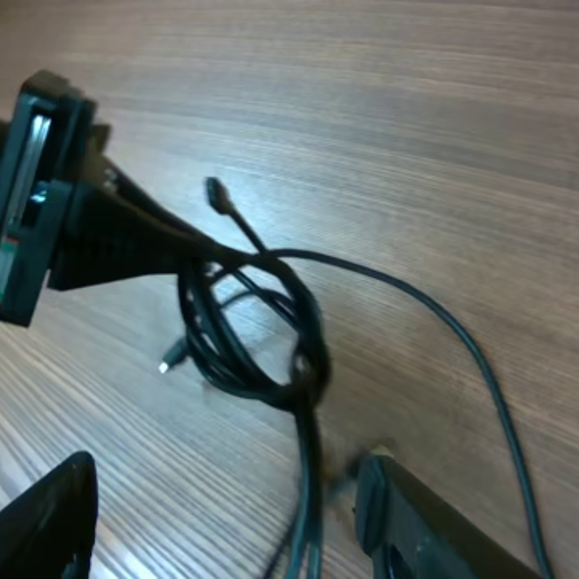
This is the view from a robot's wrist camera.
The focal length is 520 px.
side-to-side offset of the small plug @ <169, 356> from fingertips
It comes to 2.2 inches to the left.

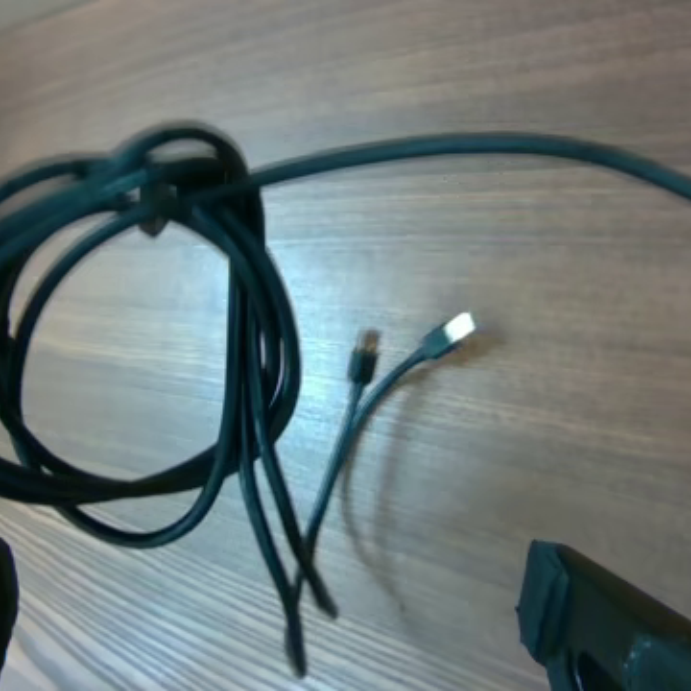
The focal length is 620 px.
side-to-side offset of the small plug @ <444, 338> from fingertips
It comes to 3.8 inches to the right.

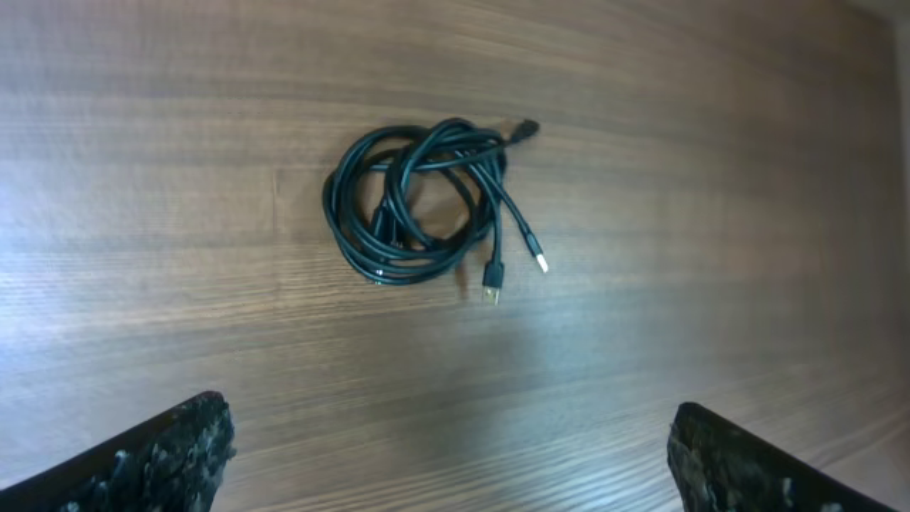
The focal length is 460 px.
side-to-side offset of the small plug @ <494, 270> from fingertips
It comes to 1.2 inches to the right.

